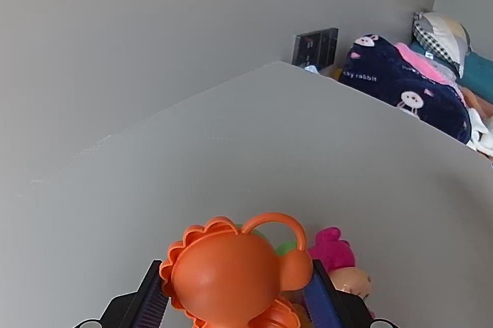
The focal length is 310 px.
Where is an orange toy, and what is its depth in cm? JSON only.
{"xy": [231, 281], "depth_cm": 9.5}
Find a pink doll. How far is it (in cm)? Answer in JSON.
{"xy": [338, 260], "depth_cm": 16.5}
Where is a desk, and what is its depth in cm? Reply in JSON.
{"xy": [338, 159], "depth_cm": 28.8}
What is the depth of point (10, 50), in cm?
16.4
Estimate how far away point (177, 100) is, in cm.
34.1
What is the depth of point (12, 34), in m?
0.158
